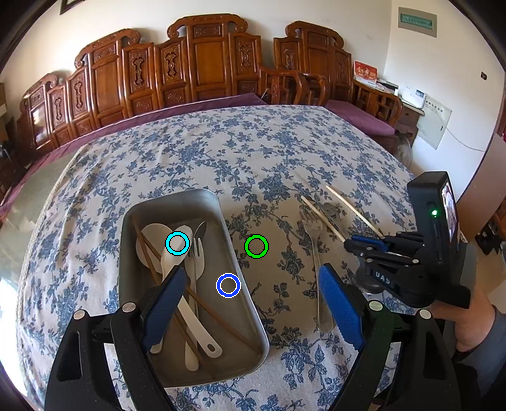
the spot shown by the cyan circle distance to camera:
20.4 centimeters.
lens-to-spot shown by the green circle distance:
25.0 centimeters.
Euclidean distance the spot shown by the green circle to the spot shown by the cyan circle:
9.9 centimeters.
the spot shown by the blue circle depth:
21.1 centimeters.
